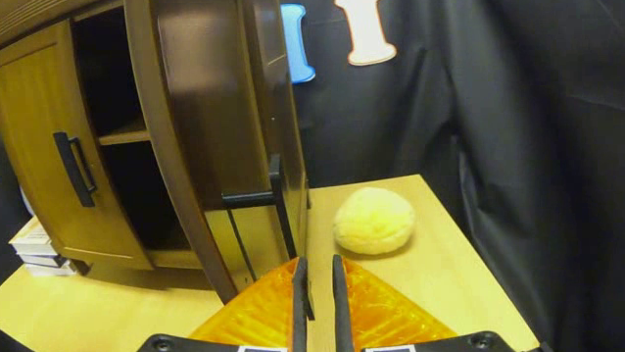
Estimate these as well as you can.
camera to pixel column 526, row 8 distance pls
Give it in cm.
around 47.4 cm
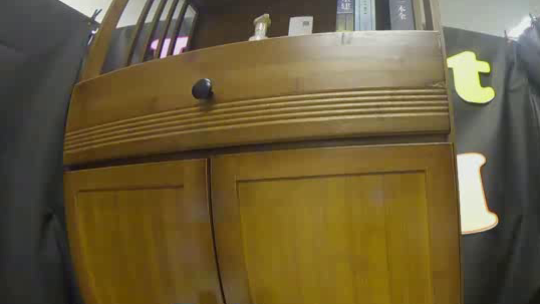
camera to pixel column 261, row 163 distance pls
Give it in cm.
around 33.0 cm
